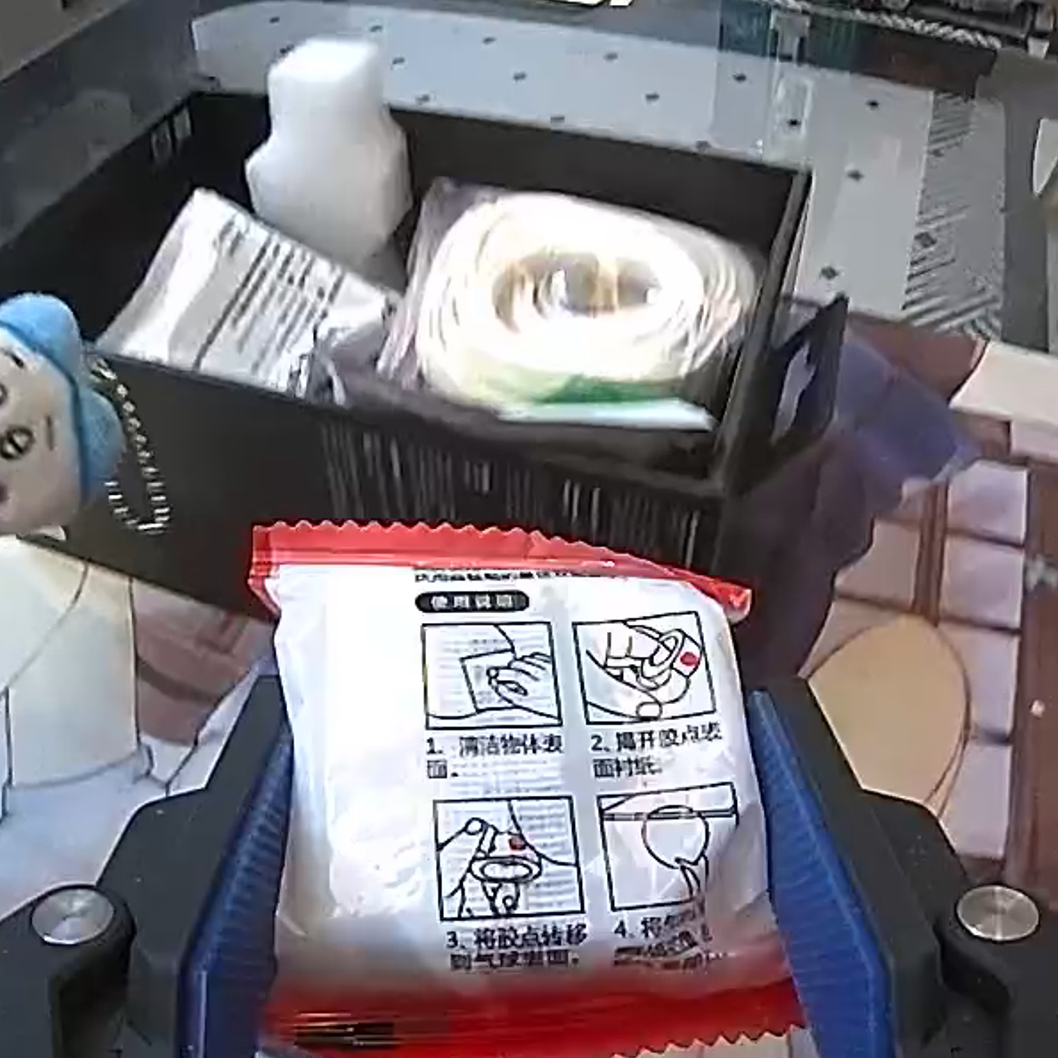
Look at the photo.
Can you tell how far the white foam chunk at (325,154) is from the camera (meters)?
0.265 m
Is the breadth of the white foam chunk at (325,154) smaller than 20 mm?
no
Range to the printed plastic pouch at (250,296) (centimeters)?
25.8 cm
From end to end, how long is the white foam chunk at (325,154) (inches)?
2.2 in
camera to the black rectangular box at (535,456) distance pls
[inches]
7.1 in
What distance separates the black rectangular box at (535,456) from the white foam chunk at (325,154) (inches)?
4.9 in
